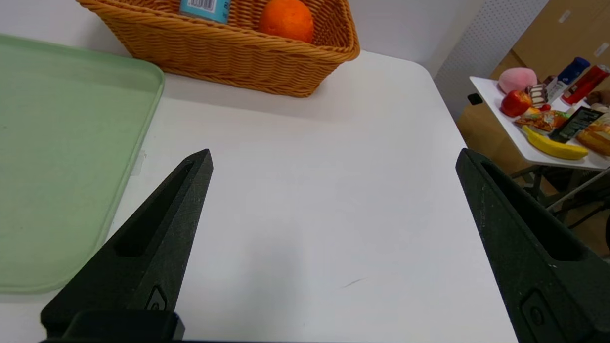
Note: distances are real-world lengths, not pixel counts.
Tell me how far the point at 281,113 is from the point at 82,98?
0.698ft

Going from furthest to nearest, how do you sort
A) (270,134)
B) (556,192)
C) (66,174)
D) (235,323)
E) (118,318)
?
1. (556,192)
2. (270,134)
3. (66,174)
4. (235,323)
5. (118,318)

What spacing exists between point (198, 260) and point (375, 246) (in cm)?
16.0

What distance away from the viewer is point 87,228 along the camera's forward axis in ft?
0.814

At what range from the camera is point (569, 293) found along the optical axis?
0.223 feet

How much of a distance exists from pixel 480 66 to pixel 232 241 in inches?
58.16

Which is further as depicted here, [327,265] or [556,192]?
[556,192]

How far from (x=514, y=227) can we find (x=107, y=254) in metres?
0.109

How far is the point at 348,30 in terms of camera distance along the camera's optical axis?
394 millimetres

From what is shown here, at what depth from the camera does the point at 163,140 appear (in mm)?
327

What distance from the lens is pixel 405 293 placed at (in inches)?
11.03

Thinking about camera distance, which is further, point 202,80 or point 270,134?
point 202,80

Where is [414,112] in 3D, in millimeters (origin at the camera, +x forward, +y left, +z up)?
(479, -163, 88)

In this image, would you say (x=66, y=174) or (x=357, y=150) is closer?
(x=66, y=174)

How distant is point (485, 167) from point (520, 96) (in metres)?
1.141

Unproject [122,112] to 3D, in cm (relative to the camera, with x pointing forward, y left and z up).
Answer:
(33.4, 19.0, 6.1)

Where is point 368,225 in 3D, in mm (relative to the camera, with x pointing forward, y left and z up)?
(321, -63, -54)

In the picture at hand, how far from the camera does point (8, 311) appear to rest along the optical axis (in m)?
0.203

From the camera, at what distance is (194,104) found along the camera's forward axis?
0.374 m

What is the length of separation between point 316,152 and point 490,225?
277 mm

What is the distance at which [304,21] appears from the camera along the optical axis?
403mm

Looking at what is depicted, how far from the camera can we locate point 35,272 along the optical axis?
22.0cm

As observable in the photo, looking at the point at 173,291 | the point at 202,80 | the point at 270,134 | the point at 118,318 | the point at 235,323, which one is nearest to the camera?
the point at 118,318
